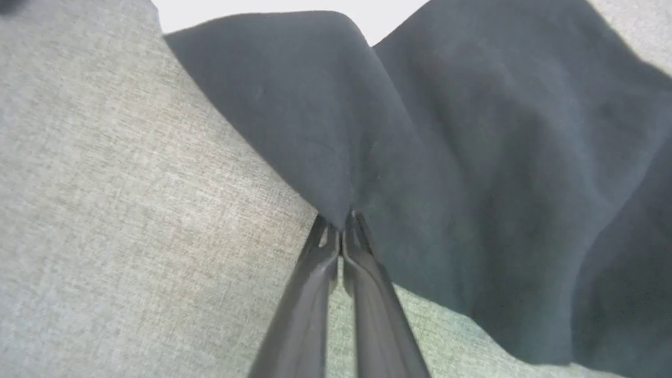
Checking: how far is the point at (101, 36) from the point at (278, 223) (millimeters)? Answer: 101
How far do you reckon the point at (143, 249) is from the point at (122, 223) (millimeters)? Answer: 12
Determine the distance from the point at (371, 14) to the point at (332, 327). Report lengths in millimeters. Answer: 116
